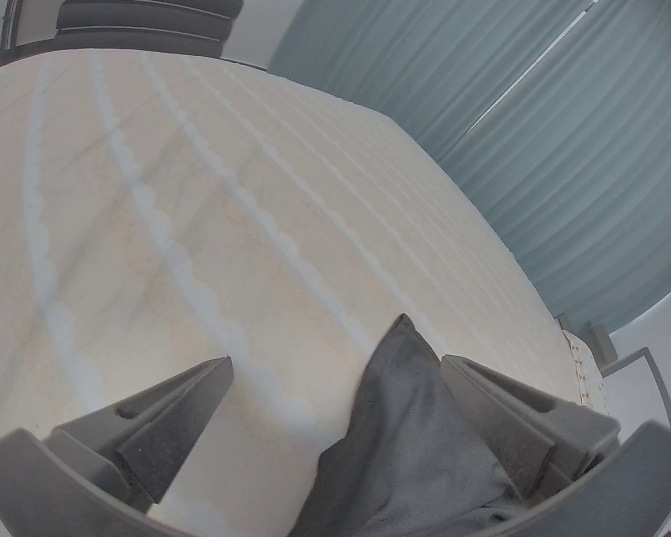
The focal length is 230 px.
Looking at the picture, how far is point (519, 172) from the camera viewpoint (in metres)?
0.971

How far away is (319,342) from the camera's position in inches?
5.95

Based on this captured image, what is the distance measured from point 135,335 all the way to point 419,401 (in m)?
0.191

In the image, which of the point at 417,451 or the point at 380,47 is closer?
the point at 417,451

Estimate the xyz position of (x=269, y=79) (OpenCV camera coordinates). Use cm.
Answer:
(-14.6, -40.7, 38.7)

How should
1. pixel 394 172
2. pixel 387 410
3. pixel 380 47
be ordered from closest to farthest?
pixel 387 410, pixel 394 172, pixel 380 47

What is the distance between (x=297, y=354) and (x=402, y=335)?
9.8cm

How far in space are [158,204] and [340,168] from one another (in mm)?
240

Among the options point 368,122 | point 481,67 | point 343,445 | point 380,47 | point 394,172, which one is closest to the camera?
point 343,445

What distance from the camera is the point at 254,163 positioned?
209 millimetres

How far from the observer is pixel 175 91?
0.195 metres

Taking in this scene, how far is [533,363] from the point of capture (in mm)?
376

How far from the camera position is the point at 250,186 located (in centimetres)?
18.9

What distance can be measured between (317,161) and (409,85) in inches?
52.11

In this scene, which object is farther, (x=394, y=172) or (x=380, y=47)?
(x=380, y=47)

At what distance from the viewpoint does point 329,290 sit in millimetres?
179

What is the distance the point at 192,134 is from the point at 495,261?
0.743 m

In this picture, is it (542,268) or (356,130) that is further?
(542,268)

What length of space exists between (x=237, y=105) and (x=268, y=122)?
2.03 inches

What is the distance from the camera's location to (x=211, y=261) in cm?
13.6

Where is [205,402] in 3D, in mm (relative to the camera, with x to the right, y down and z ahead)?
(-50, 53, 74)

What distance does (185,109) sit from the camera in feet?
0.625

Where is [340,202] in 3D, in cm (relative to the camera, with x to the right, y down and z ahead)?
(0.5, -7.6, 25.6)
